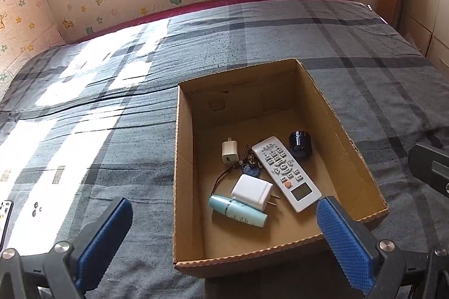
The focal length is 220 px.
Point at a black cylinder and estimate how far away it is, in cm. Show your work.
Position in the image: (300, 142)
Edge pixels: (298, 130), (302, 160)
Size in pixels = √((302 − 298)² + (160 − 130)²) = 30 px
Real size ≈ 4.9 cm
Distance from the camera = focal length × real size / size in pixels = 220 × 4.9 / 30 = 35.9 cm
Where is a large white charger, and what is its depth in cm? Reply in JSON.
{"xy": [253, 191], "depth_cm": 30.8}
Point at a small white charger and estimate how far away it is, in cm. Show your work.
Position in the image: (228, 151)
Edge pixels: (228, 139), (231, 164)
Size in pixels = √((231 − 228)² + (164 − 139)²) = 25 px
Real size ≈ 4.2 cm
Distance from the camera = focal length × real size / size in pixels = 220 × 4.2 / 25 = 37.0 cm
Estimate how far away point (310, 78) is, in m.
0.320
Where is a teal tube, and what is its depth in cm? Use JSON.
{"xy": [237, 211], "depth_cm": 29.6}
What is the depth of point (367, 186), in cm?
20.6
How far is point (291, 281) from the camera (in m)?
0.230
